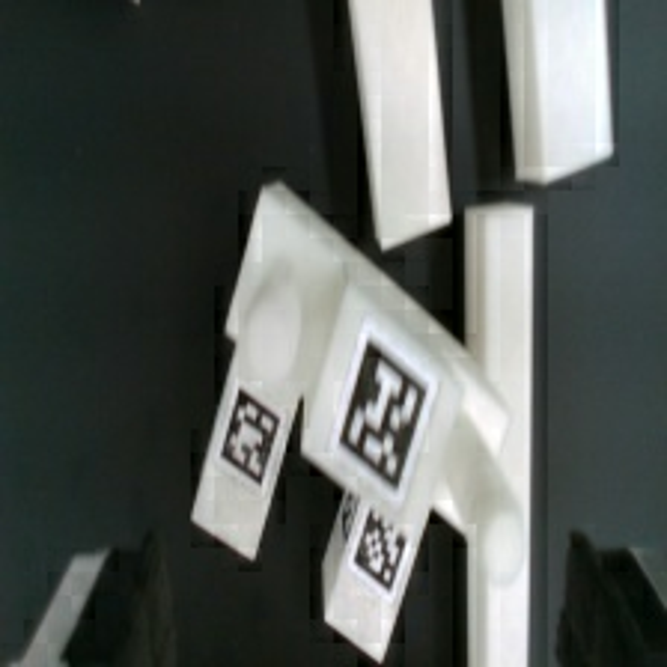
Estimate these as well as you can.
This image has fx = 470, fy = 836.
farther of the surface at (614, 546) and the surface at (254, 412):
The surface at (614, 546).
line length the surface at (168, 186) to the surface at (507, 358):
16 cm.
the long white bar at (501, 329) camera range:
21 cm.
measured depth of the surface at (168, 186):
23 cm.
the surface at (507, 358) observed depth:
21 cm.
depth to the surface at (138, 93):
22 cm.
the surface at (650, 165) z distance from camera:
23 cm.
